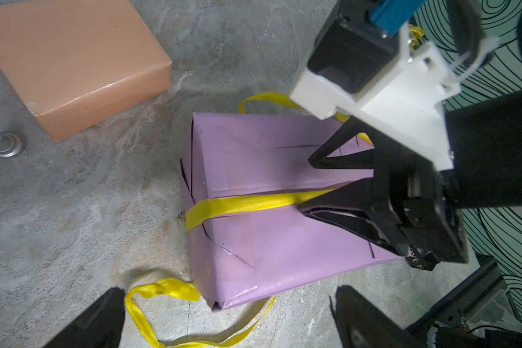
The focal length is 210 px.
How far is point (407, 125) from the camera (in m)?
0.111
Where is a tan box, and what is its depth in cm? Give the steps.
Pixel: (78, 54)
Edges: (12, 87), (132, 7)
Span in pixels = √((132 - 12)² + (87 - 7)²) = 144 px
Actual span ≈ 16.9 cm
Depth = focal length × actual span / span in pixels = 210 × 16.9 / 144 = 24.6 cm
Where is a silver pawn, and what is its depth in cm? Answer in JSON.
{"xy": [6, 145], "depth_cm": 23.6}
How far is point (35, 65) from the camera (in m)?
0.227
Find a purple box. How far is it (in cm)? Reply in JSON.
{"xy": [260, 253], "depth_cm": 18.5}
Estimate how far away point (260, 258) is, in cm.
18.4
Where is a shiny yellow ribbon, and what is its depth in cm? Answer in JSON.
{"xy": [171, 286], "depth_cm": 25.6}
